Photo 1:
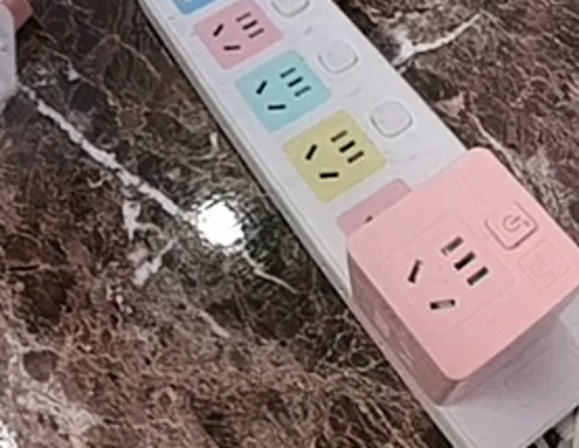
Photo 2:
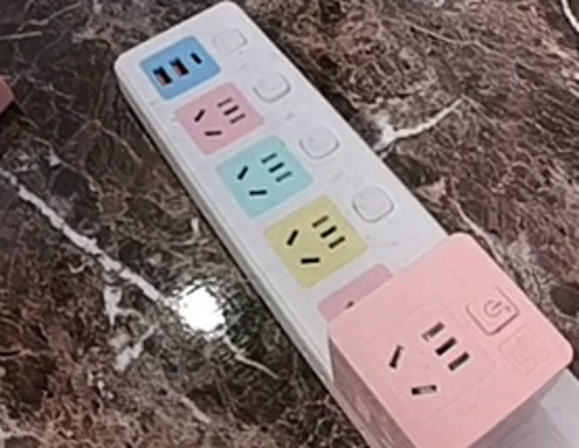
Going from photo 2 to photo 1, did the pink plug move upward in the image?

yes

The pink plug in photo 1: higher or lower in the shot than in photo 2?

higher

